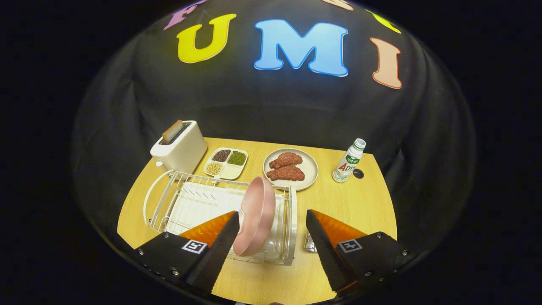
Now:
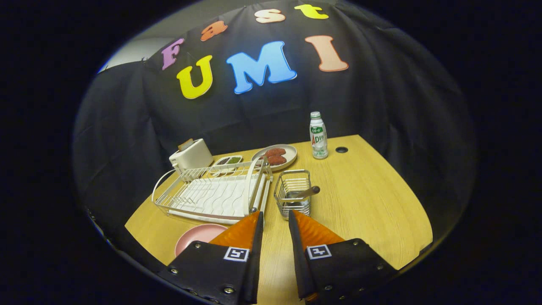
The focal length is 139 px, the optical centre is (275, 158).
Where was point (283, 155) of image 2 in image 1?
[301, 166]
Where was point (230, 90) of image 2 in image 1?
[248, 62]
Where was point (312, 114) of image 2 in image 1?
[357, 143]
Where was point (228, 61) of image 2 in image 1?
[257, 25]
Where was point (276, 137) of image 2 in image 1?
[290, 135]
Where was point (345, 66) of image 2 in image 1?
[399, 85]
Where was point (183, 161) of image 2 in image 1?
[170, 160]
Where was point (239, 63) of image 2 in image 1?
[274, 32]
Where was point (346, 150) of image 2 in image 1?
[362, 175]
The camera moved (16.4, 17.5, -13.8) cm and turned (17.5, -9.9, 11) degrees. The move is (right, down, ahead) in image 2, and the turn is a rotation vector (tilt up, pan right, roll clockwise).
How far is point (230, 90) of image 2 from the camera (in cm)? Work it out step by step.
Same point in image 1: (248, 62)
Lens distortion: too large to triangulate
Depth by eye: about 66.1 cm
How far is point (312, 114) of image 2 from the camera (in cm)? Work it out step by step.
Same point in image 1: (357, 143)
Lens distortion: too large to triangulate
Depth by eye: about 45.2 cm
